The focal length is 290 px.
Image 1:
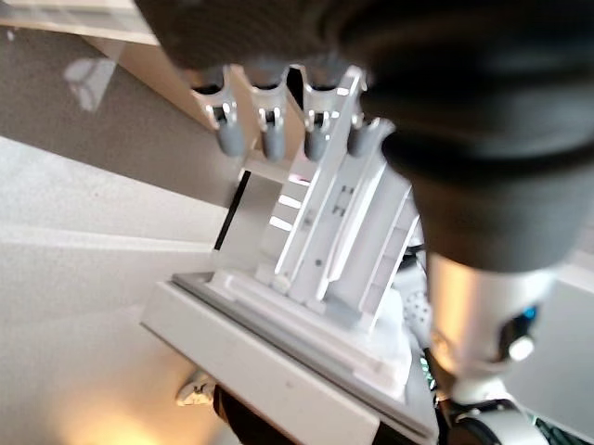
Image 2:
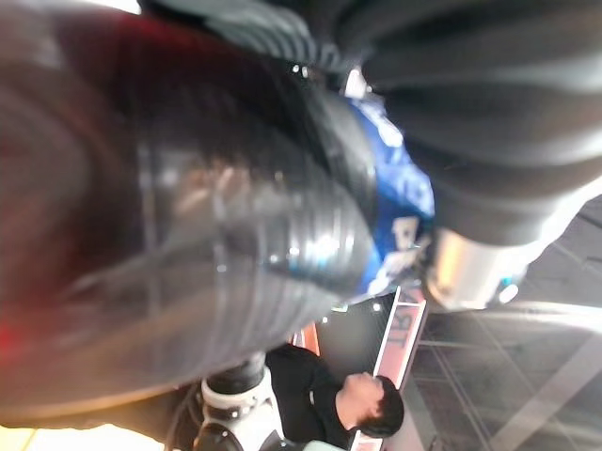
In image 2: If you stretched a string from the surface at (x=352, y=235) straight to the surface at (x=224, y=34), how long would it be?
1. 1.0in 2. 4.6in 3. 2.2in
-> 3
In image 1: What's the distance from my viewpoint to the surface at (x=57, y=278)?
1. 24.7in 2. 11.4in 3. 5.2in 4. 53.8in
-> 1
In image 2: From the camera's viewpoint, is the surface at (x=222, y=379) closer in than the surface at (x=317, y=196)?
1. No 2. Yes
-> 1
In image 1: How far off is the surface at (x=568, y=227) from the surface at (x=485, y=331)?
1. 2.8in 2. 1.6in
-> 2
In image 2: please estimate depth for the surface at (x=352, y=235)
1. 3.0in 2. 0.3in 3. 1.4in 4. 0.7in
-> 1
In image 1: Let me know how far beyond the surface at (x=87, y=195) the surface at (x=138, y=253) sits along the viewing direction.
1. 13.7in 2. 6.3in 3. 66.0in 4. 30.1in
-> 2
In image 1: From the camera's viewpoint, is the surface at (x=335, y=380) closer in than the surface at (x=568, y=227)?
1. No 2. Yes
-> 1
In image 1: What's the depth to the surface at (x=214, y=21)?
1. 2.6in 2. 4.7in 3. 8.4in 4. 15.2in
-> 1
